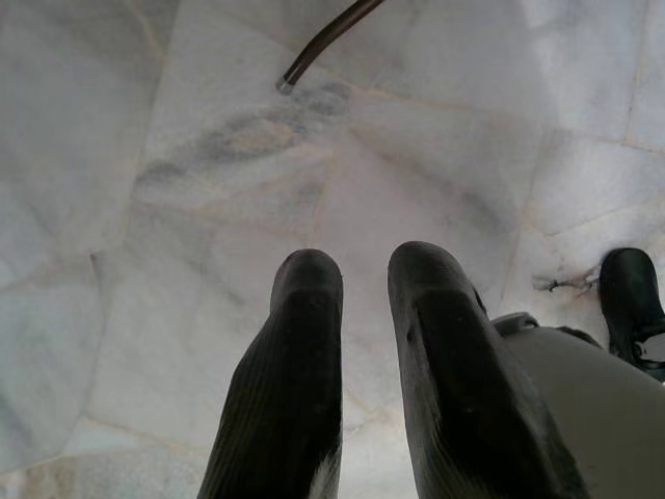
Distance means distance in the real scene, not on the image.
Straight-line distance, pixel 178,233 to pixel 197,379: 24 centimetres.
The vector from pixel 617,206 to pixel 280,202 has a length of 50 centimetres.
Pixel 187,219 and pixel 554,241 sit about 57 centimetres from each other.
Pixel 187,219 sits 69 centimetres from the camera.
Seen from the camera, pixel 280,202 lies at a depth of 66 centimetres.
